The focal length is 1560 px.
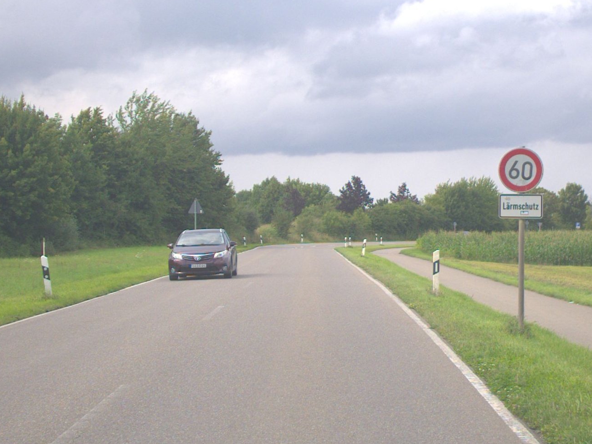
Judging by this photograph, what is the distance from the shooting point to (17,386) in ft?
47.2

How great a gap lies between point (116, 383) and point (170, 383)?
51 cm

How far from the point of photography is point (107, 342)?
19732mm

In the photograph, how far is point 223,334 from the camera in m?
20.3

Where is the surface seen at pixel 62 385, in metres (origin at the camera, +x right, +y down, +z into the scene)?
(-2.15, 1.49, 14.43)

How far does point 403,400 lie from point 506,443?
256cm

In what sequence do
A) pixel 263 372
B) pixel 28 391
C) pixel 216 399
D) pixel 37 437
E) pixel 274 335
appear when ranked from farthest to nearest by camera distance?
pixel 274 335, pixel 263 372, pixel 28 391, pixel 216 399, pixel 37 437

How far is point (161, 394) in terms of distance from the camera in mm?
13472

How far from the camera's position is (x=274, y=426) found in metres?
11.2

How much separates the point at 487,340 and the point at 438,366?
269cm

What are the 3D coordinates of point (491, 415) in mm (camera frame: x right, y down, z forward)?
(1532, 1506, 12203)

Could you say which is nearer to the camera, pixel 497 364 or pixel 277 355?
pixel 497 364

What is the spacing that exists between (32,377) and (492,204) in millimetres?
7964

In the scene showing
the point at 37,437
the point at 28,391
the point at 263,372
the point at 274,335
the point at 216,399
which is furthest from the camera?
the point at 274,335

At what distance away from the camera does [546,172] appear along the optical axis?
68.2ft

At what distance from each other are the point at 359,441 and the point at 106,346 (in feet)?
28.6

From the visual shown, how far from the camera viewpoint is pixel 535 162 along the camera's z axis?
68.3 feet

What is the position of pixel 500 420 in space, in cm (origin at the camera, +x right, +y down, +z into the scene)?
(154, 149, 1177)

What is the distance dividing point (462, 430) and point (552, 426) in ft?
2.13

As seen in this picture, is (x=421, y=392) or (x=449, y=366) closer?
(x=421, y=392)

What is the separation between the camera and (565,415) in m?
11.4

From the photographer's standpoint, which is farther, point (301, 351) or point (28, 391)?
point (301, 351)

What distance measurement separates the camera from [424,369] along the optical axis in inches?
621
